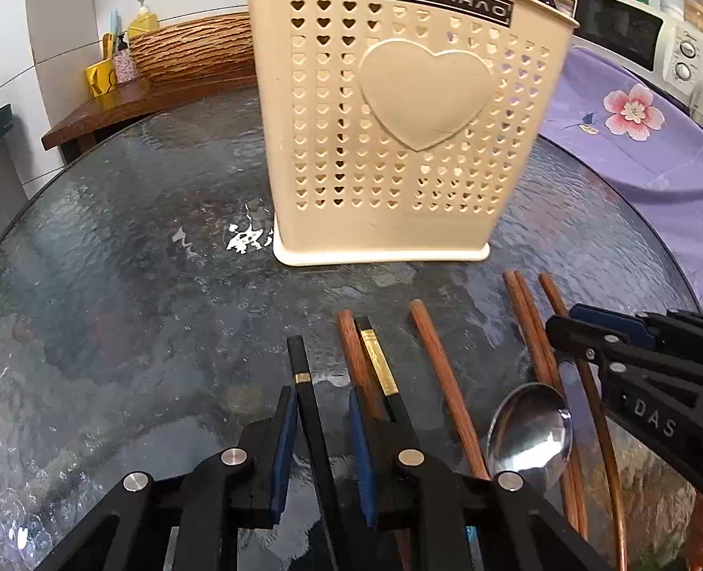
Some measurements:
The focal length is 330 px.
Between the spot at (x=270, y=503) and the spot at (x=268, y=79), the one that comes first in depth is the spot at (x=270, y=503).
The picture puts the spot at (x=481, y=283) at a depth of 18 centimeters.
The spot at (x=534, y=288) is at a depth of 19 centimeters.
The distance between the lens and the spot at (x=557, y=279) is 20 centimeters.
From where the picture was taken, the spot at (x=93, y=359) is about 13 centimeters away.
